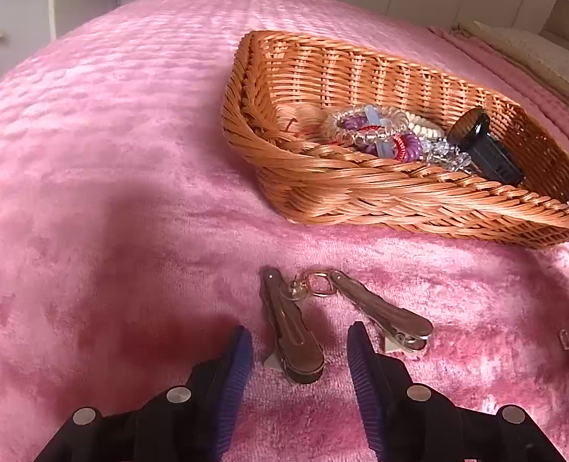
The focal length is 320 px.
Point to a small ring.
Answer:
(320, 284)

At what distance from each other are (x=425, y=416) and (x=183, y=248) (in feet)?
0.402

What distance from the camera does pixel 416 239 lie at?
17.6 centimetres

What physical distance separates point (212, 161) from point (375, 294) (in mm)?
123

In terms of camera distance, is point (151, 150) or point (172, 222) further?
point (151, 150)

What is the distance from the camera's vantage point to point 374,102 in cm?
26.2

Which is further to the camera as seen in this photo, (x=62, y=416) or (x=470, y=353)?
(x=470, y=353)

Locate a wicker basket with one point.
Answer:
(406,201)

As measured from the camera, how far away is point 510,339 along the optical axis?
0.448 feet

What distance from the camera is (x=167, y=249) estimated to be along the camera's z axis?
0.474 ft

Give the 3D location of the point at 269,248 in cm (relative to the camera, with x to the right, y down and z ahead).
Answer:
(-0.7, 0.8, 15.6)

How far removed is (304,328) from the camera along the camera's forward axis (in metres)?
0.125

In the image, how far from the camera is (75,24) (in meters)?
1.552

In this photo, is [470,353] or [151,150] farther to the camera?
[151,150]

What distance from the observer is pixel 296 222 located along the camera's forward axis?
6.65 inches

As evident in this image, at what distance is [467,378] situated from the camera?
12.0 cm

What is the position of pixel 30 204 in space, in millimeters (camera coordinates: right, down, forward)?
(-151, -19, 147)

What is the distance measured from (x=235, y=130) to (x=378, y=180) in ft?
0.181

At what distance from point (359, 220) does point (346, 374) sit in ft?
0.264
